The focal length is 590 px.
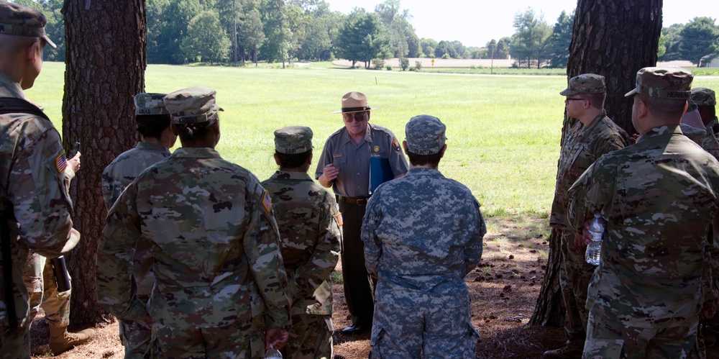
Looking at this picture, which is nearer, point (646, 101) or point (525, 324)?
point (646, 101)

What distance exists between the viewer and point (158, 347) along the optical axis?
3.06m

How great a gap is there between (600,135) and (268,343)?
2836 millimetres

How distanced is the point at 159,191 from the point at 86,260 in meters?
3.12

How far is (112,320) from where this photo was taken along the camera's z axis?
573 cm

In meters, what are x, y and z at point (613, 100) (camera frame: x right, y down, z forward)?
(2.15, -0.67, 5.01)

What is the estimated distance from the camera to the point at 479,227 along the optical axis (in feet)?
11.3

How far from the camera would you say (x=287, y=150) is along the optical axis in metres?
3.69

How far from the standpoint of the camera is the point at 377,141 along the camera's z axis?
5.55m

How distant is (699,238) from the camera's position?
320 centimetres

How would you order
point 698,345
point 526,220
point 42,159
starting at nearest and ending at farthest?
point 42,159 → point 698,345 → point 526,220

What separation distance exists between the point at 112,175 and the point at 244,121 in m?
24.0

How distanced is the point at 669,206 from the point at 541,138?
17.9 m

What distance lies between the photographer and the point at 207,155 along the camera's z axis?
2.99 metres

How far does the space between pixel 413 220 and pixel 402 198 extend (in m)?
0.14

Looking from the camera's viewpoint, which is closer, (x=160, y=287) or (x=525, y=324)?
(x=160, y=287)

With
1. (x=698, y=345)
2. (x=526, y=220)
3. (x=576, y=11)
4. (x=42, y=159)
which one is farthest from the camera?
(x=526, y=220)

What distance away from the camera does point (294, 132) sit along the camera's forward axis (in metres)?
3.68

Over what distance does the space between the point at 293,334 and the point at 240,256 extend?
107 cm

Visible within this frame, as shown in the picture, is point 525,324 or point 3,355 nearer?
point 3,355

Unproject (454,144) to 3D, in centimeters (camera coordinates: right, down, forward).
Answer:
(308, -115, 1934)

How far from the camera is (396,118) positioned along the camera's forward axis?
28.0 metres

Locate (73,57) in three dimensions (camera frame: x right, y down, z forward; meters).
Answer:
(-2.56, -1.09, 5.31)
